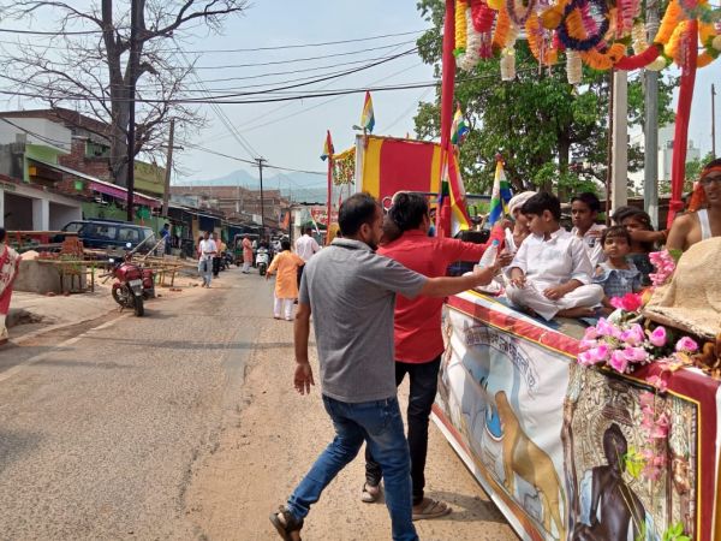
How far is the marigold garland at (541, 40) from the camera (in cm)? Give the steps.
Opposite edges: (533, 13), (550, 66)
Real size ≈ 39.4 cm
Size in the image = sqrt((550 - 533)^2 + (66 - 13)^2) = 56 px
Focal length ≈ 580 px
Distance from the camera = focal length * real size / size in the image = 580 * 39.4 / 56 = 408.1 cm
